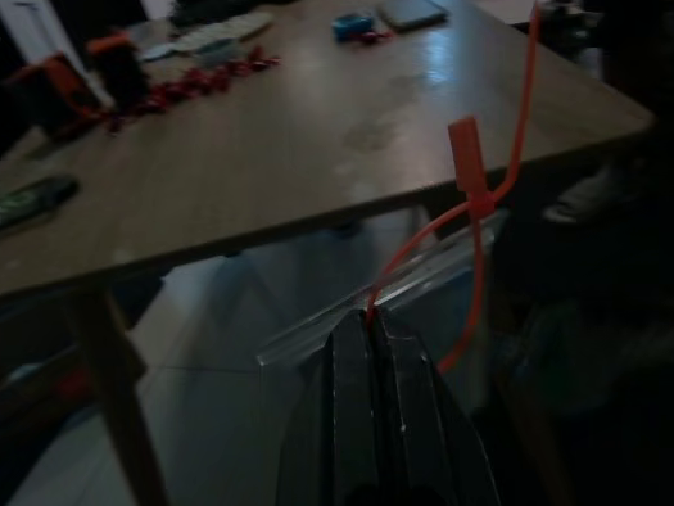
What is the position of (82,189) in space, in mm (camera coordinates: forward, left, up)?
(523, 259, 65)

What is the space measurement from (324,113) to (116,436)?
48.2 centimetres

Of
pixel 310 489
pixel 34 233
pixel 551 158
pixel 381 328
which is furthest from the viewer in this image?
pixel 34 233

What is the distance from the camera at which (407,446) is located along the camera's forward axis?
71mm

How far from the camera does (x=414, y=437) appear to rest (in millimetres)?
73

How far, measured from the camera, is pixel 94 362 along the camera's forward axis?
59.0cm

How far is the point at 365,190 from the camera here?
0.379 metres

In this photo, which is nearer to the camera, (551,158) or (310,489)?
(310,489)

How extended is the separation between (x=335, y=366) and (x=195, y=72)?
2.431ft

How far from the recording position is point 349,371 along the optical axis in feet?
0.273

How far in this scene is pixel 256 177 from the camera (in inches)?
17.45

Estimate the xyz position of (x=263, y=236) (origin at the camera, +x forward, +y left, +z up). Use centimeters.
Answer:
(37.4, 5.3, 1.1)

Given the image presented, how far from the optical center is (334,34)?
731 millimetres

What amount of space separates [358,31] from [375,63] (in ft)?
0.424

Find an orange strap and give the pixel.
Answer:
(485, 199)

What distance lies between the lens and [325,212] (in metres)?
0.370

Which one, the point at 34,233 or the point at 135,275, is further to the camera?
the point at 34,233
